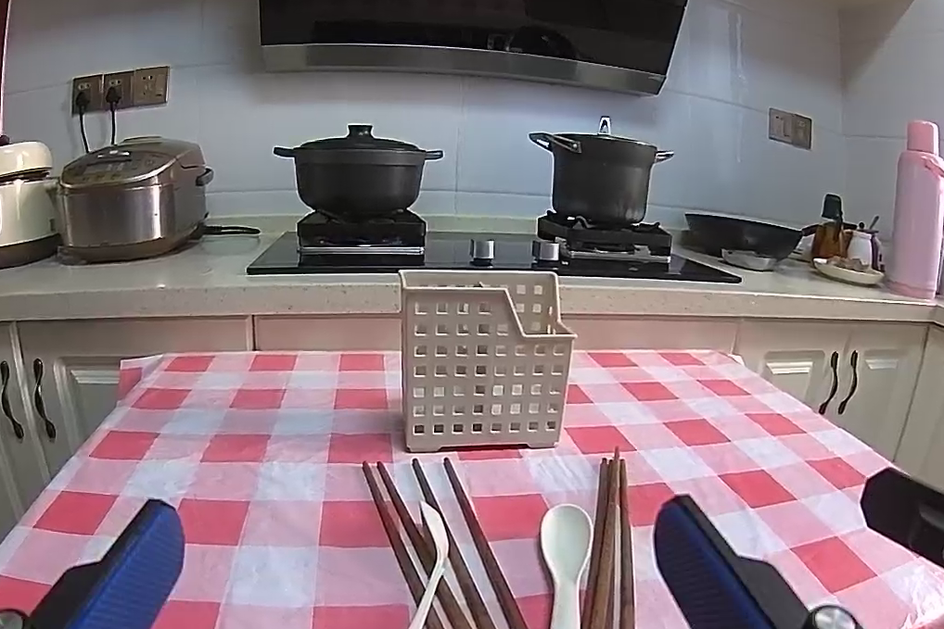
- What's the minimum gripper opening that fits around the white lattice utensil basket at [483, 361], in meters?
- Roughly 0.147 meters.
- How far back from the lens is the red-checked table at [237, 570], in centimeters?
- Roughly 33.9 centimeters.
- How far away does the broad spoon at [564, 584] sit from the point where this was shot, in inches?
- Roughly 12.3 inches.
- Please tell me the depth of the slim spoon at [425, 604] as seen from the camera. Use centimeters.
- Roughly 30.4 centimeters.
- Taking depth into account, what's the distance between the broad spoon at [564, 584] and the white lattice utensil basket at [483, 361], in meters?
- Roughly 0.213 meters.
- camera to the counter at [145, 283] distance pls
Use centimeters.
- Roughly 73.4 centimeters.
